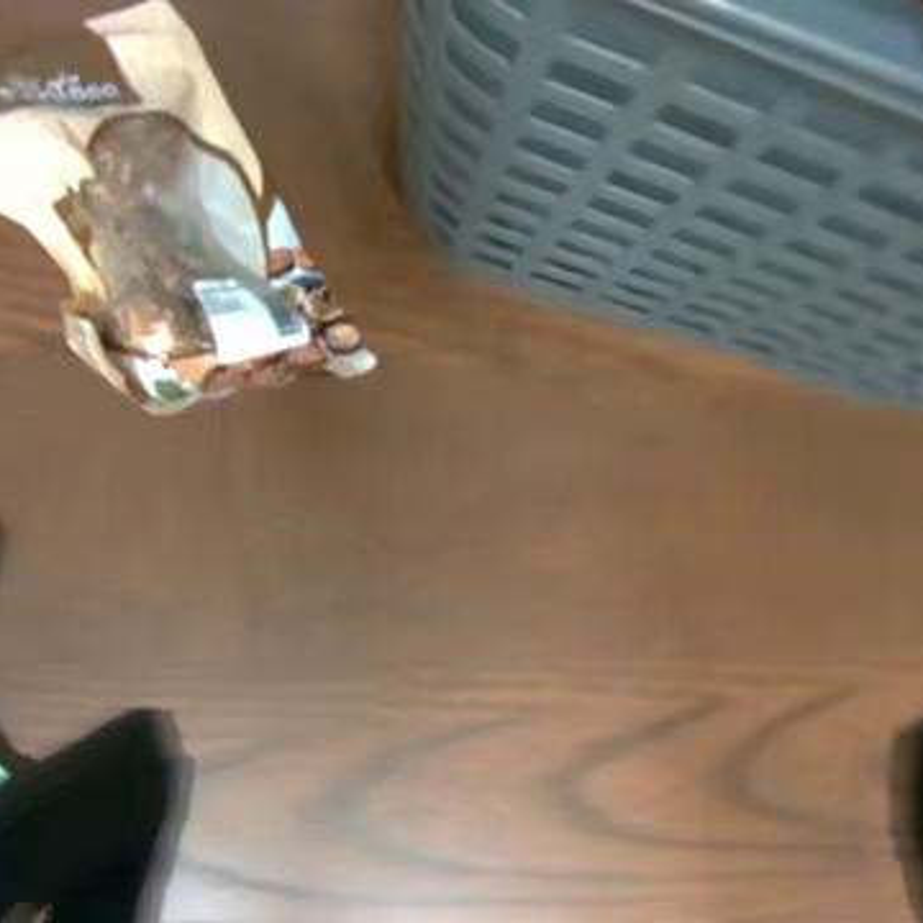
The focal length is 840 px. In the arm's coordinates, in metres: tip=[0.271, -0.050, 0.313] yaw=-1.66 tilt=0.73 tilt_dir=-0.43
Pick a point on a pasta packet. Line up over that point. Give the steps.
Pasta packet: pixel (83, 137)
Spot straight below the gripper: (336, 671)
Error right in the picture ≈ -0.130 m
Error up in the picture ≈ 0.235 m
Picture right, in the arm's axes = (cos(yaw), sin(yaw)) = (cos(-1.66), sin(-1.66)) = (-0.089, -0.996)
Picture up, in the arm's axes = (-sin(yaw), cos(yaw)) = (0.996, -0.089)
Move = error right * picture right + error up * picture up = -0.130 * (-0.089, -0.996) + 0.235 * (0.996, -0.089) = (0.246, 0.109) m
New position = tip + move = (0.271, -0.050) + (0.246, 0.109) = (0.517, 0.059) m
Length of the move = sqrt(0.246^2 + 0.109^2) = 0.269 m
Lined up already (within 0.02 m)? 0.269 >= 0.02, so no
